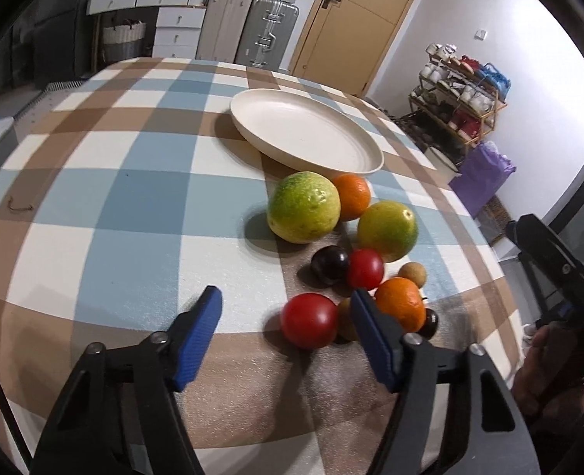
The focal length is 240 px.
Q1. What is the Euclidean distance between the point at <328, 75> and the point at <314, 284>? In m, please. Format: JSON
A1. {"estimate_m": 2.552}

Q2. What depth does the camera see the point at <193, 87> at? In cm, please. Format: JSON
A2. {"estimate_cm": 29.1}

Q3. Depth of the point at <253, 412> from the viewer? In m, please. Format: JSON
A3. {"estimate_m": 0.096}

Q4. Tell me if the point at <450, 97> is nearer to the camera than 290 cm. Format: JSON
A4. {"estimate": true}

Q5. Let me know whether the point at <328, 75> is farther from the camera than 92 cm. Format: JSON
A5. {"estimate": true}

